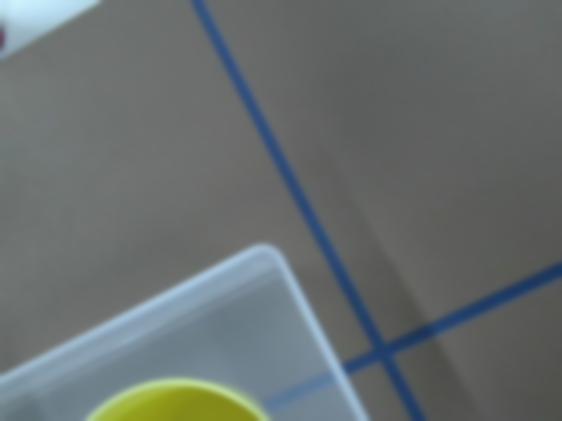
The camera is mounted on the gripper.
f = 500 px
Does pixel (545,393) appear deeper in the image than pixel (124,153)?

no

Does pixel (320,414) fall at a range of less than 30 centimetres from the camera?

no

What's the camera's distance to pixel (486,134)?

41.2 centimetres

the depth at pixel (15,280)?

44.8 centimetres

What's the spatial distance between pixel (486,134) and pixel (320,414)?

26.2 centimetres

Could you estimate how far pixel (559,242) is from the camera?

39.2 centimetres

